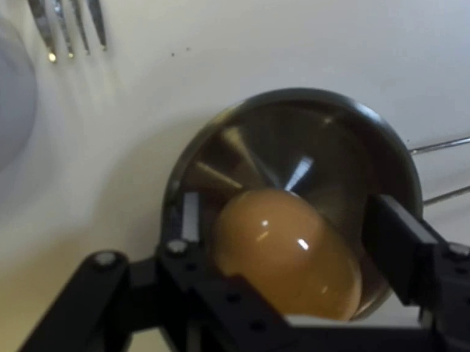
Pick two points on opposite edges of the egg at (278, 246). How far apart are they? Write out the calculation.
Real size ≈ 6.2 cm
Edges: (224, 208), (359, 304)
Apparent size = √((359 - 224)² + (304 - 208)²) = 166 px
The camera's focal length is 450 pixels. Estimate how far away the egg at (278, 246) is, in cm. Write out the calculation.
Depth = focal length · real size / apparent size = 450 · 6.2 / 166 = 16.8 cm
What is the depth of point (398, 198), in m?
0.19
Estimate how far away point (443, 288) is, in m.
0.10
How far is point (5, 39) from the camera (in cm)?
15.1
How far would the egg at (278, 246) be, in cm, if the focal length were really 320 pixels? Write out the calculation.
Depth = focal length · real size / apparent size = 320 · 6.2 / 166 = 12.0 cm
